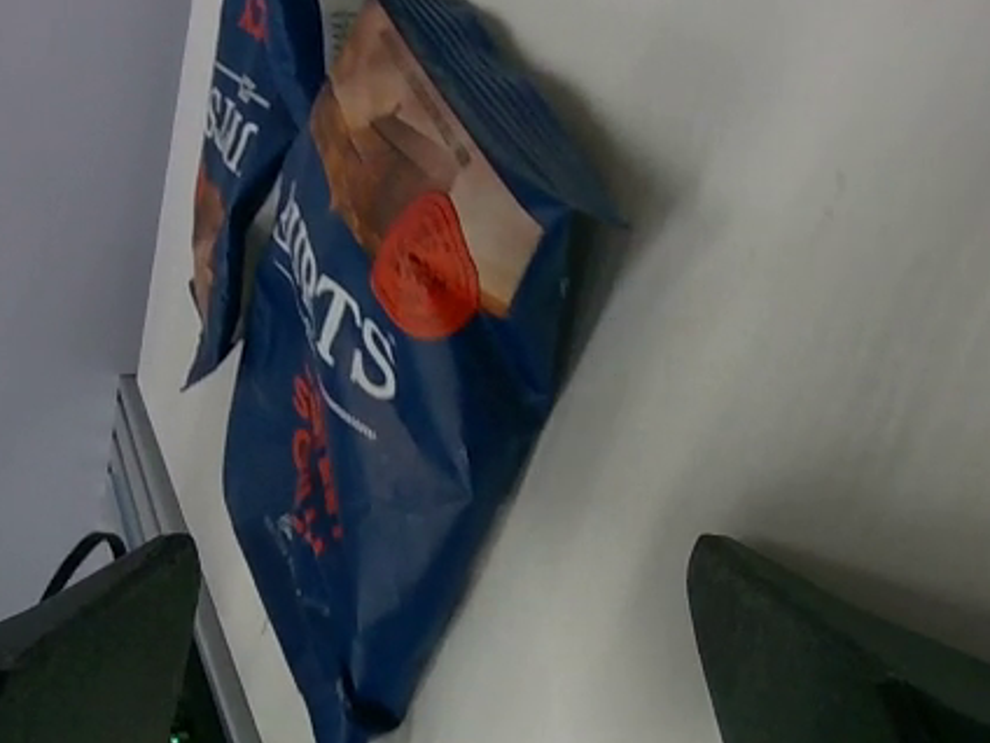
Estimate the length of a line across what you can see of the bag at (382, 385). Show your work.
True size ≈ 17.5 cm
Edge pixels: (287, 662), (499, 50)
Size in pixels = √((499 − 287)² + (662 − 50)²) = 648 px
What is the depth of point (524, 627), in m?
0.200
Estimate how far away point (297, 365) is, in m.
0.268
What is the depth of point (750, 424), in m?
0.147
